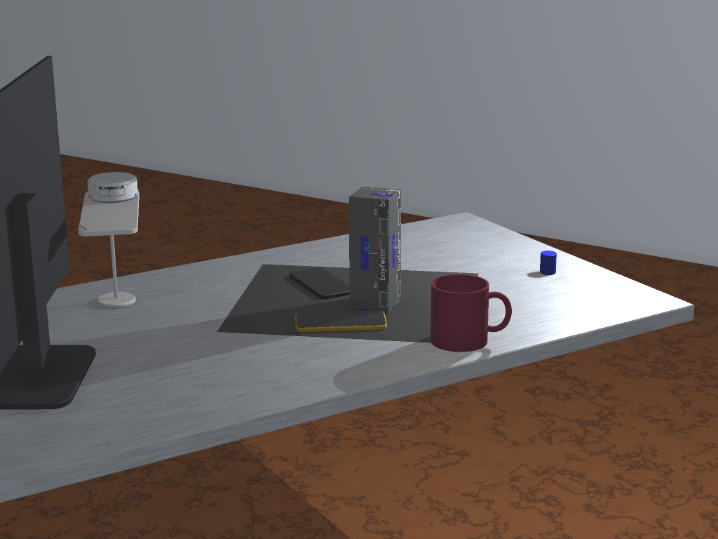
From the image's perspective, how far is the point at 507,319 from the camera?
80.25 inches

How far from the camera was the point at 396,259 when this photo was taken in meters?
2.192

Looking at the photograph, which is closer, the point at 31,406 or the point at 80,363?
the point at 31,406

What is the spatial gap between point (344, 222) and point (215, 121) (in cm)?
92.1

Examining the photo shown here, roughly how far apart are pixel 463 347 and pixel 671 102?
9.444 feet

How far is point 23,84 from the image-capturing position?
74.85 inches

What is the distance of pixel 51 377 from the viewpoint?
1.915 meters

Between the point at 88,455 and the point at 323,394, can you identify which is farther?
the point at 323,394

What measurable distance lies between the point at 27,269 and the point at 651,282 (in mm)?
3098

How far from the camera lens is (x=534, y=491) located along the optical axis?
10.287 ft

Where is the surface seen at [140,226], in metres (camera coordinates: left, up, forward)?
(0.885, 0.175, 5.234)

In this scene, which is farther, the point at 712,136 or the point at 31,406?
the point at 712,136

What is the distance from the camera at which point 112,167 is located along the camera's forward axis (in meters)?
6.142

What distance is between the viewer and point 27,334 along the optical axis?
188.3 cm

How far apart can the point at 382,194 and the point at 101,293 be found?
54.1cm

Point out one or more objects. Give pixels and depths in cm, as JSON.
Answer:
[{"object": "phone", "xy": [340, 321], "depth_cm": 212.9}]

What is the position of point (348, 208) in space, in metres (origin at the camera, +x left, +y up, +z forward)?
(0.046, 0.256, 5.456)

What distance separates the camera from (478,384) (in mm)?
3739
